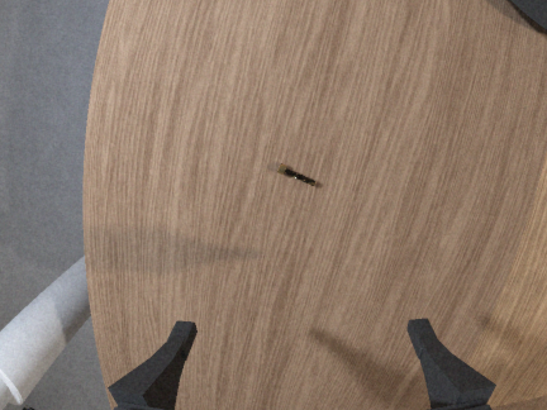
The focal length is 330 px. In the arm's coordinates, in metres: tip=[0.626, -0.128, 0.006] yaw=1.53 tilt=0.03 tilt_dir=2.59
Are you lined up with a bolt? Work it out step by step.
Bolt: at (295, 175)
Spot straight below the gripper: (300, 257)
Offset right in the image ≈ -0.002 m
Offset up in the image ≈ 0.057 m
Image right, in the arm's axes = (cos(yaw), sin(yaw)) = (cos(1.53), sin(1.53)) = (0.041, 0.999)
Image up, in the arm's axes = (-sin(yaw), cos(yaw)) = (-0.999, 0.041)
Move = offset right × image right + offset up × image up = -0.002 × (0.041, 0.999) + 0.057 × (-0.999, 0.041) = (-0.057, 0.000) m
New position = tip + move = (0.626, -0.128) + (-0.057, 0.000) = (0.569, -0.128) m
Distance to move = √((-0.057)² + 0.000²) = 0.057 m
Lined up (within 0.02 m)? 0.057 ≥ 0.02, so no
